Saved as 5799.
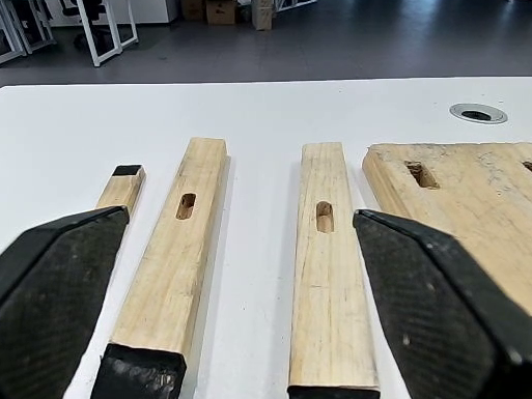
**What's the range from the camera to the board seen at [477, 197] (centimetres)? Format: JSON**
{"result_cm": 21.6}

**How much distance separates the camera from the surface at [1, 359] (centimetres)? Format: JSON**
{"result_cm": 4.7}

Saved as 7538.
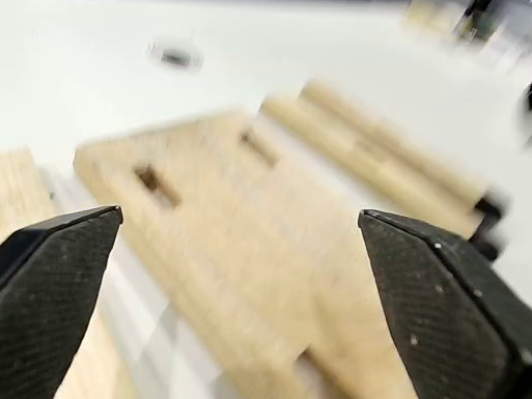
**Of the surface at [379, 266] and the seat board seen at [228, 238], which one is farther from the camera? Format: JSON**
{"result": "seat board seen at [228, 238]"}

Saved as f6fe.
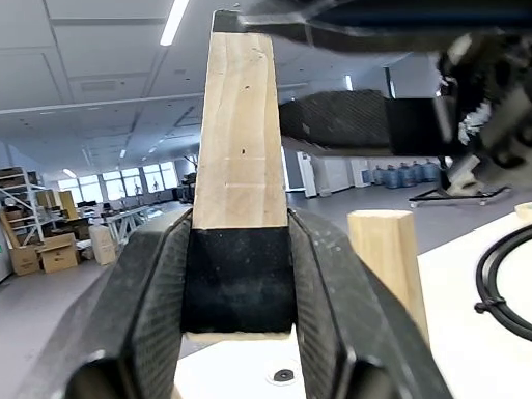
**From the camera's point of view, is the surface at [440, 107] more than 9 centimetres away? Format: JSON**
{"result": true}

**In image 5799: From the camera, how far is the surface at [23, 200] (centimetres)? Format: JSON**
{"result_cm": 25.5}

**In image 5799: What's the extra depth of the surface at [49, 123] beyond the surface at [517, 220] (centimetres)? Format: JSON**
{"result_cm": 17.9}

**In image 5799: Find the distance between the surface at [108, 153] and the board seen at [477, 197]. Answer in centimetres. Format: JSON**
{"result_cm": 32.4}

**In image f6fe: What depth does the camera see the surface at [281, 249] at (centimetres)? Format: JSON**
{"result_cm": 8.6}

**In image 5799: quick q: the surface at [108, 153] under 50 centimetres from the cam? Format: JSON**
{"result": true}

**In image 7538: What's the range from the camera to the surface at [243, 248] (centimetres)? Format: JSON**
{"result_cm": 17.7}

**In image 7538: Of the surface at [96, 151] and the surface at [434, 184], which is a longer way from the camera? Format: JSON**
{"result": "surface at [434, 184]"}

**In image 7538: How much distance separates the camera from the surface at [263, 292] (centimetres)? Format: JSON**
{"result_cm": 16.2}

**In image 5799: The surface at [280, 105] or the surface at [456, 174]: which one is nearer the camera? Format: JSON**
{"result": "surface at [456, 174]"}

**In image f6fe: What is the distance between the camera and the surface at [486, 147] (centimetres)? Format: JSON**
{"result_cm": 11.1}

